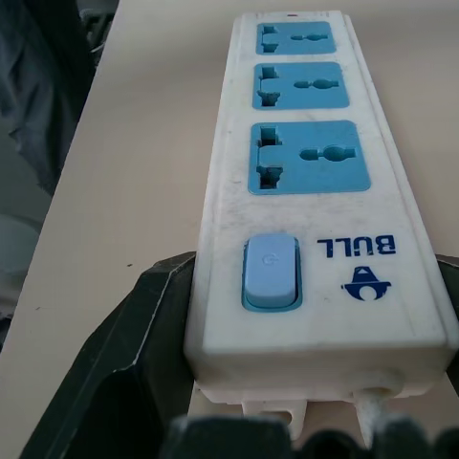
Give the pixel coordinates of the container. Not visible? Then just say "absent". absent
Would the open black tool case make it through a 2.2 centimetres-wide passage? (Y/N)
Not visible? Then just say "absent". absent
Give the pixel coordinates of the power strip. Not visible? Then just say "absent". 312,190
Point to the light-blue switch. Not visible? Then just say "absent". 269,273
